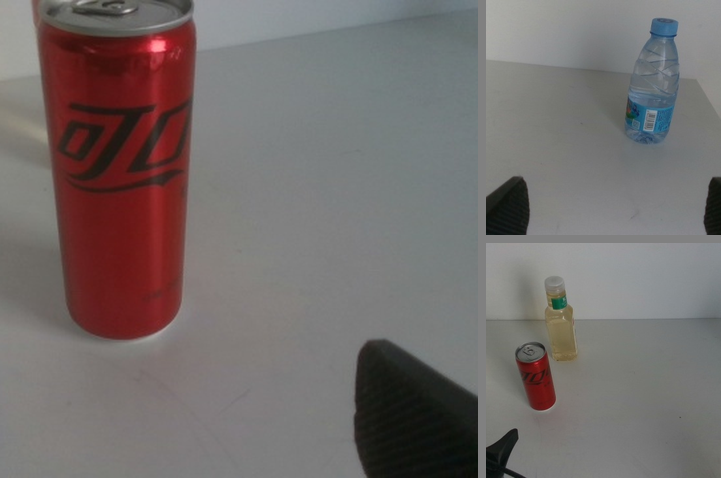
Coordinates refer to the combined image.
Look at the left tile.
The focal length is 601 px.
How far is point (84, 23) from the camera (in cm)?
19.2
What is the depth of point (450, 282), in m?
0.32
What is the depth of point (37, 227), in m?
0.35
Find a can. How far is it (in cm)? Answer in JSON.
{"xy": [119, 166], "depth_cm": 21.6}
